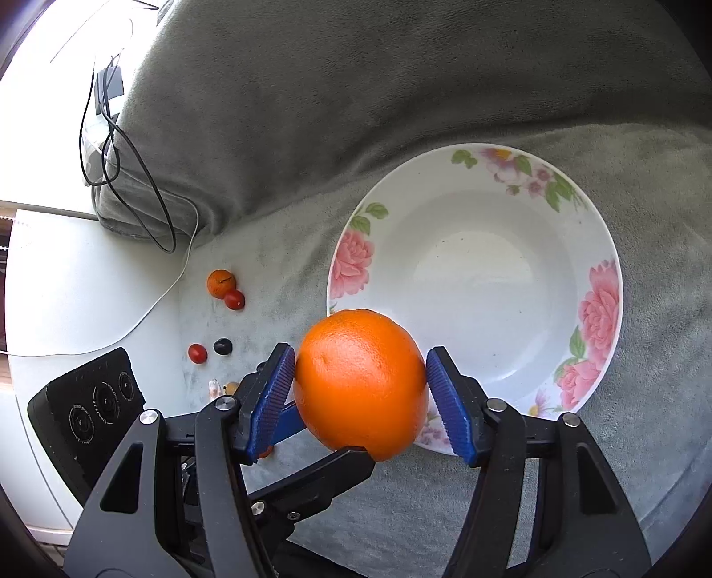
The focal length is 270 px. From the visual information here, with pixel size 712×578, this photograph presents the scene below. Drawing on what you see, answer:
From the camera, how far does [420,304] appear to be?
0.568 ft

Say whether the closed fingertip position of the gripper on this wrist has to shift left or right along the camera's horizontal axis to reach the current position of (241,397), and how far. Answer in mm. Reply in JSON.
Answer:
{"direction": "left", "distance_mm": 39}

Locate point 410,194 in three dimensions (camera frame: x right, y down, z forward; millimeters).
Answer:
(33, -54, 165)

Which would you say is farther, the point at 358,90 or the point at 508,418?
the point at 358,90

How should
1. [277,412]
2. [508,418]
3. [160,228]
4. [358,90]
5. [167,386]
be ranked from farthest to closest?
[167,386] → [160,228] → [358,90] → [277,412] → [508,418]

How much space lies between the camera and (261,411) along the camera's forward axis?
2.87 inches

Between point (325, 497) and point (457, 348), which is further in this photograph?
point (457, 348)

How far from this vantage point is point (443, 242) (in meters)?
0.17

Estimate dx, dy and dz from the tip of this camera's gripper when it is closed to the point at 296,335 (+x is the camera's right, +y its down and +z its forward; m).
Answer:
(-0.057, 0.014, 0.116)

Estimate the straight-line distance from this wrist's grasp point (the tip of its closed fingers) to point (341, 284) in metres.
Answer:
0.07

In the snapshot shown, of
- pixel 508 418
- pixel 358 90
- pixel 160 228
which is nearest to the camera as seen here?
pixel 508 418

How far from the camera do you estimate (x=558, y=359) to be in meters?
0.11

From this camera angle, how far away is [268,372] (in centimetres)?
9.1

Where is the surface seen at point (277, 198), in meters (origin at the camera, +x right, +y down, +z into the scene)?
(-0.092, -0.095, 0.298)

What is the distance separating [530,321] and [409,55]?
16.6 centimetres

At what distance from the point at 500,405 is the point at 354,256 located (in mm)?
133

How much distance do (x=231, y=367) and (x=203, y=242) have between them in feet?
0.71

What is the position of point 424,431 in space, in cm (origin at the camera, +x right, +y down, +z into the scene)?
(4.0, 9.0, 14.3)

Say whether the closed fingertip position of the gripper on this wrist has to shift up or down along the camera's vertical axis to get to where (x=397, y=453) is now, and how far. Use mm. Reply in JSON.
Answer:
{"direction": "down", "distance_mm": 41}

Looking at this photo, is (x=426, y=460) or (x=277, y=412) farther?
(x=426, y=460)

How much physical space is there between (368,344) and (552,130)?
17.9 centimetres

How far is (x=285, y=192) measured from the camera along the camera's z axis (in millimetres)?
289

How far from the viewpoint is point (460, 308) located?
15.9cm

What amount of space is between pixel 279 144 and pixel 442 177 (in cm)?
14.1

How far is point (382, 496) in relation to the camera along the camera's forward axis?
175 millimetres

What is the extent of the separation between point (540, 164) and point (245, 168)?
0.25m

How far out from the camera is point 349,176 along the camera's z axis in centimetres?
24.1
